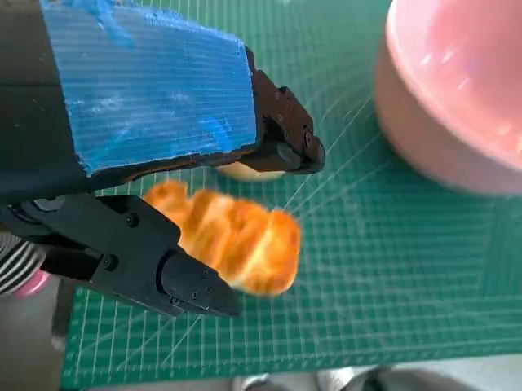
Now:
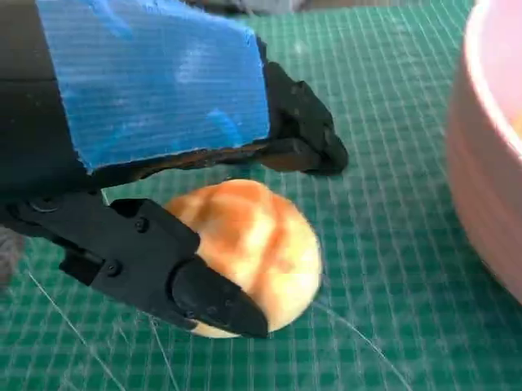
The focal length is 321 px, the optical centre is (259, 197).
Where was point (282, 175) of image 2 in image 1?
hidden
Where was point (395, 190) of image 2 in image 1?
[338, 103]
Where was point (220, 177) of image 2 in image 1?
hidden
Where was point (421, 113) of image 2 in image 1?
[357, 59]
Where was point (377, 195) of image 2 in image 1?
[328, 105]
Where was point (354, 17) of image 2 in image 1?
out of view
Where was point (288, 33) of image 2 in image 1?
out of view
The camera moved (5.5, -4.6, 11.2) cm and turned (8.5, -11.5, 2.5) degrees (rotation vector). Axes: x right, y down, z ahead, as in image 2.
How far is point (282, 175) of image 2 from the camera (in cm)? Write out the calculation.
Match in image 1: hidden, so can't triangulate
Depth ≈ 19.9 cm
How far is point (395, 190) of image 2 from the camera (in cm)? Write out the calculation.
Match in image 1: (338, 103)
Lens distortion: small
Corrected for the turn = (338, 103) rotated by (-8.5, 11.5, -2.5) degrees = (403, 143)
Disparity in y = 143 − 190 = -47 px
Pixels from centre = 143 − 197 = -54 px
Depth = (focal length × move down − pixels from centre × move ahead) ÷ disparity = (321 × (-4.6) − (-54) × 11.2) ÷ (-47) = (-1476.6 − (-604.8)) ÷ (-47) = -871.8 ÷ (-47) = 18.5 cm
